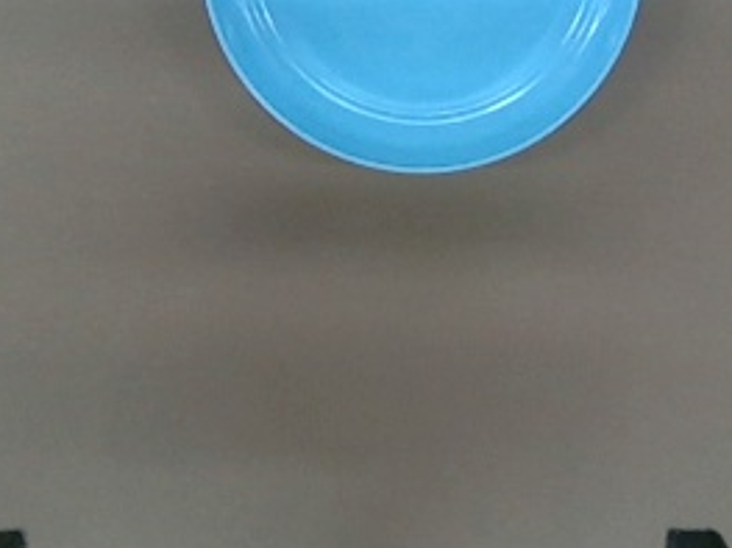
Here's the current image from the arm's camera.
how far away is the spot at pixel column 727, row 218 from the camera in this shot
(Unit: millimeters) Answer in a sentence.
The camera sees the spot at pixel column 727, row 218 at a depth of 536 millimeters.
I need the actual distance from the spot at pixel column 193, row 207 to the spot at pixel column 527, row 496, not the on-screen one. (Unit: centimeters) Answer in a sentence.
The distance of the spot at pixel column 193, row 207 from the spot at pixel column 527, row 496 is about 24.4 centimeters.
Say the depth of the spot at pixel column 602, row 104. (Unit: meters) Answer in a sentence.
Along the camera's viewing axis, the spot at pixel column 602, row 104 is 0.514 meters out.
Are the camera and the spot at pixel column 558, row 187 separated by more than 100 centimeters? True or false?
False.
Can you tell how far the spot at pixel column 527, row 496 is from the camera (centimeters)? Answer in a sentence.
The spot at pixel column 527, row 496 sits 61.0 centimeters from the camera.
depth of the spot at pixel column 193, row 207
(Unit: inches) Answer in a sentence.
From where the picture was taken, the spot at pixel column 193, row 207 is about 21.5 inches away.
